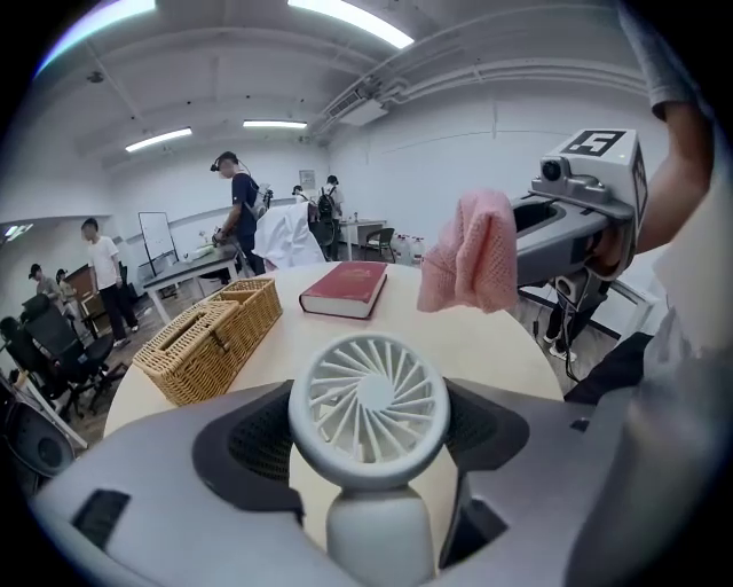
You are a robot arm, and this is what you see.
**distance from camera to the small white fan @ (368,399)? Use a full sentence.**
The camera's distance to the small white fan @ (368,399) comes out to 0.08 m.

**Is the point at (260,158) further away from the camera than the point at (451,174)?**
yep

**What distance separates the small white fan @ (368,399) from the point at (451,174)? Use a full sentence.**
Going straight from the small white fan @ (368,399) to the point at (451,174) covers 3.15 m.

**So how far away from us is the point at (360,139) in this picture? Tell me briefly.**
The point at (360,139) sits 3.19 m from the camera.

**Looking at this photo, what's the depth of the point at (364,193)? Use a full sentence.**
Along the camera's viewing axis, the point at (364,193) is 3.69 m out.

